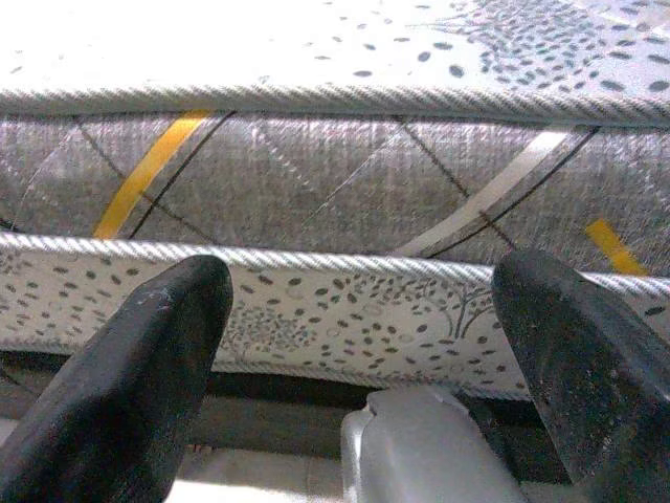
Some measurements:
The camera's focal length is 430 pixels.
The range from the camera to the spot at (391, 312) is 9.1 inches.
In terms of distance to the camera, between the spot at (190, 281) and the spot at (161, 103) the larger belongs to the spot at (161, 103).
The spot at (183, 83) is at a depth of 6.6 inches.
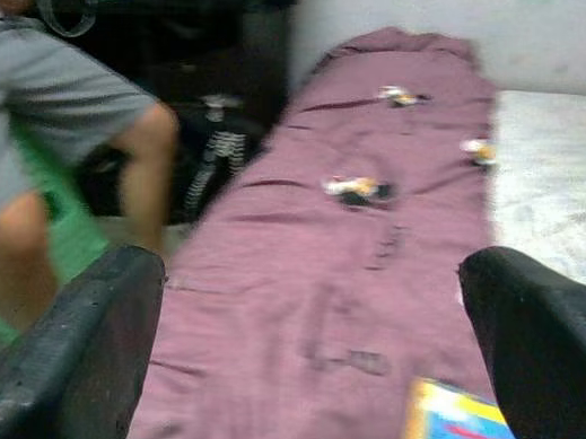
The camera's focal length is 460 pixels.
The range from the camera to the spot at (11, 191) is 27.2 inches.
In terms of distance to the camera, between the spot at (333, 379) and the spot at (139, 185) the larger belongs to the spot at (139, 185).
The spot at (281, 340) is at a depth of 18.3 inches.
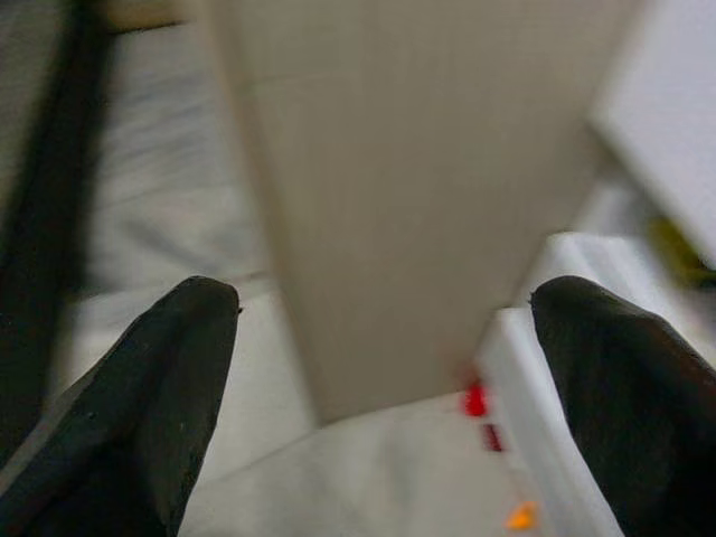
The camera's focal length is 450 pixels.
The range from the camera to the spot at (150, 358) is 2.6 inches.
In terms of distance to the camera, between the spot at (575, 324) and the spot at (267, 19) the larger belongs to the spot at (267, 19).
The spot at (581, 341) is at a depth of 3.3 inches.
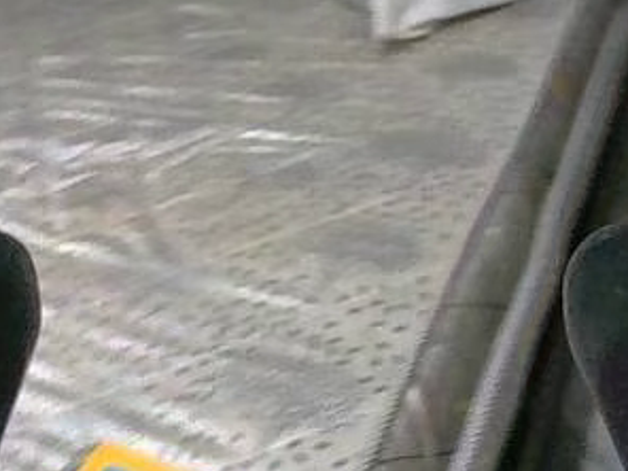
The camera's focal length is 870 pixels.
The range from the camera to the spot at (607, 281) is 3.8 inches.
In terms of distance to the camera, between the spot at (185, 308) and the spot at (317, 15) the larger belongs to the spot at (317, 15).
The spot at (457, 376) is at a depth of 24.2 inches.
